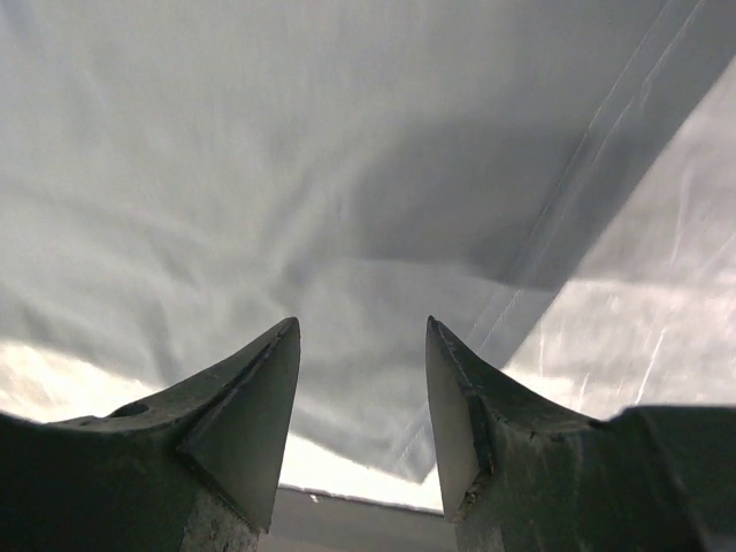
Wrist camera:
Is my end effector aligned on the grey cloth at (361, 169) inside 1.7 cm?
A) No
B) Yes
A)
Range to the grey cloth?
A) 15 cm
B) 62 cm
C) 31 cm
D) 8 cm
A)
